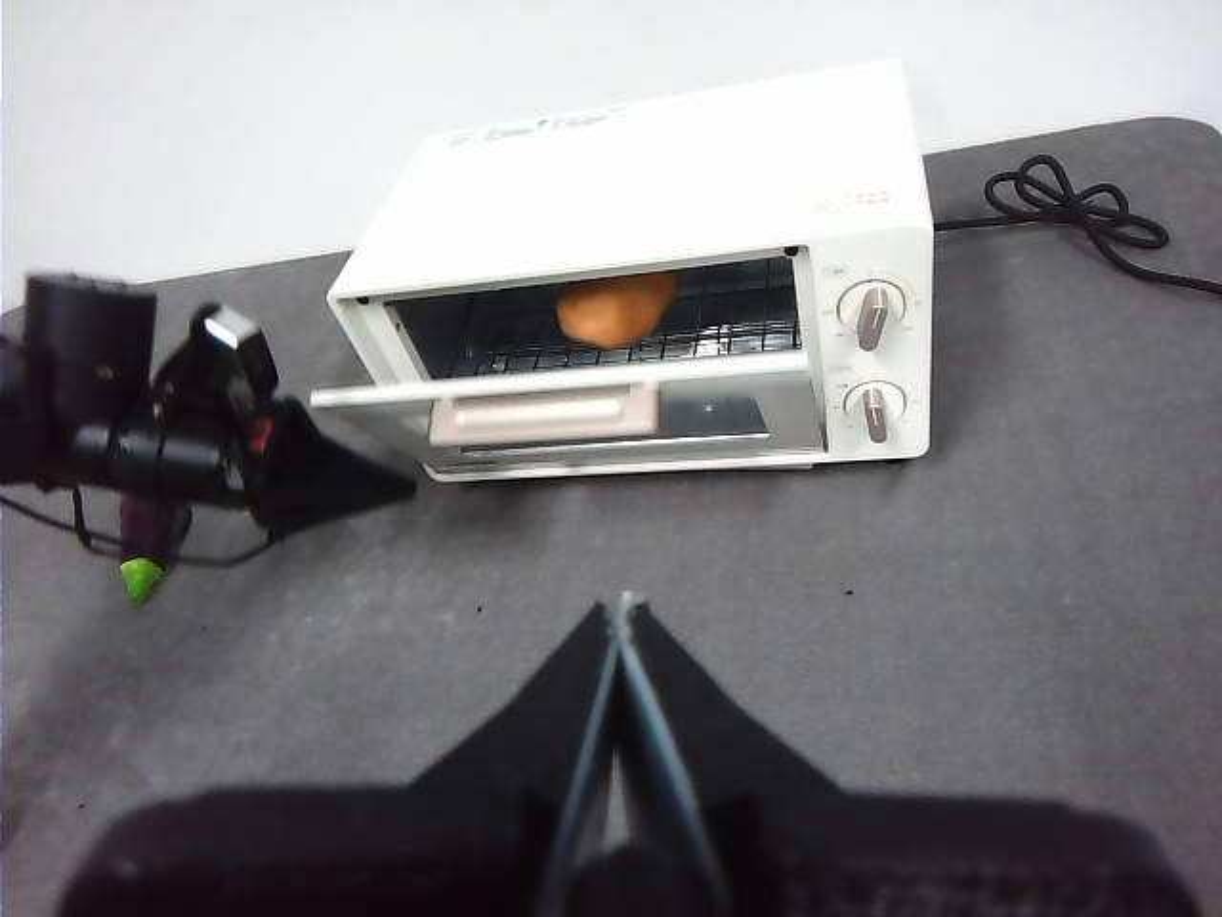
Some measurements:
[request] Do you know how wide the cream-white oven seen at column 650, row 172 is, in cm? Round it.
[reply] About 35 centimeters.
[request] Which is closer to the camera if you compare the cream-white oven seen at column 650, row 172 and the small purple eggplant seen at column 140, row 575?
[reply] The cream-white oven.
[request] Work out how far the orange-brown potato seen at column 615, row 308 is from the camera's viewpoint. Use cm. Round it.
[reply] About 53 centimeters.
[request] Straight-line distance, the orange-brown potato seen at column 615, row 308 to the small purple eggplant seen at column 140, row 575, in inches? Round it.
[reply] About 17 inches.
